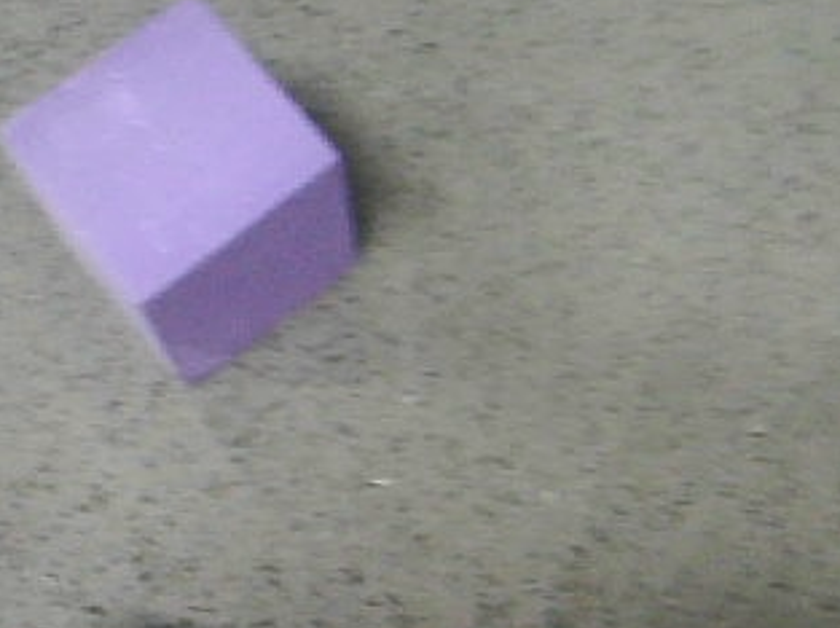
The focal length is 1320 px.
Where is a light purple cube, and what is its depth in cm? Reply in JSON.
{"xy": [189, 181], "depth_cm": 31.3}
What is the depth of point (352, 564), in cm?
34.9
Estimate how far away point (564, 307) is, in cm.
37.1
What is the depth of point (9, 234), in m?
0.374
